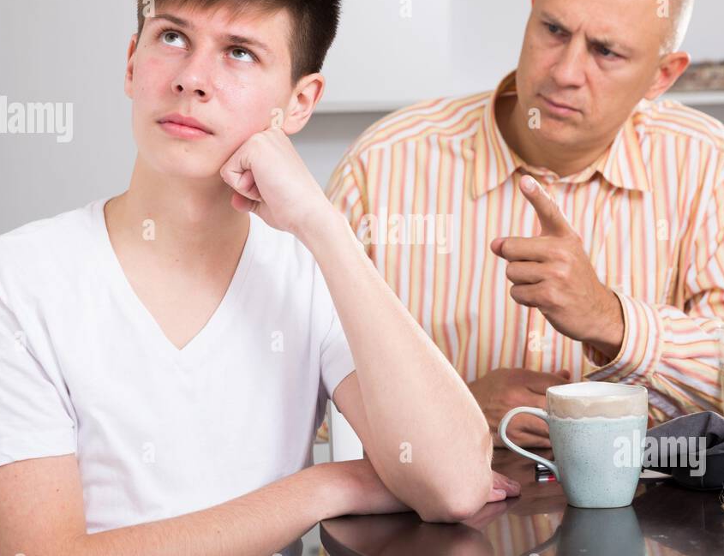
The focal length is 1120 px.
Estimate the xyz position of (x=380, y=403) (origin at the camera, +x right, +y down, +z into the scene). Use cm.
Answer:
(2, 13, 116)

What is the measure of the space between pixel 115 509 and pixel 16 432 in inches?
6.1

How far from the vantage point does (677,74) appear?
192 cm

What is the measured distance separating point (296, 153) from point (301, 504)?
1.22 feet

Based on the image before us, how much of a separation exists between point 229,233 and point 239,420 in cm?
22

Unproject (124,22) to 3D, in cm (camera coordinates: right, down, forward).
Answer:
(-57, -62, 273)

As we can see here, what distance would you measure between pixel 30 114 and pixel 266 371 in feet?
5.64

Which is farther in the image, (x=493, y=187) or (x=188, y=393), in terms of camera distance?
(x=493, y=187)

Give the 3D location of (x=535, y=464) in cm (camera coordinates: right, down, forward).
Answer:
(20, 22, 129)

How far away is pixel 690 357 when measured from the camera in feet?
5.00

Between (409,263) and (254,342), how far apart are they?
1.98 ft

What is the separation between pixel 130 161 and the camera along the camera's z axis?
2765 millimetres

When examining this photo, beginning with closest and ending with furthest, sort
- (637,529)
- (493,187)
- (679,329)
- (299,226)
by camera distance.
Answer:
(637,529), (299,226), (679,329), (493,187)

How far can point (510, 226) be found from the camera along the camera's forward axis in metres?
1.85

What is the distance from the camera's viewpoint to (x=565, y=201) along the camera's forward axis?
6.12 ft

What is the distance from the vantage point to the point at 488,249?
6.04 feet

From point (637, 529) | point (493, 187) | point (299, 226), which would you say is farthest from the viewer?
point (493, 187)

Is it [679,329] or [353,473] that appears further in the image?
[679,329]

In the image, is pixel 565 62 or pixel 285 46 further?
pixel 565 62

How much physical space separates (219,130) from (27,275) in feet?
0.83

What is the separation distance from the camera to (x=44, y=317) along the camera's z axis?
116 cm

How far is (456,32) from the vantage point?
3.14m

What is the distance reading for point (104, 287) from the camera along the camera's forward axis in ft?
3.98
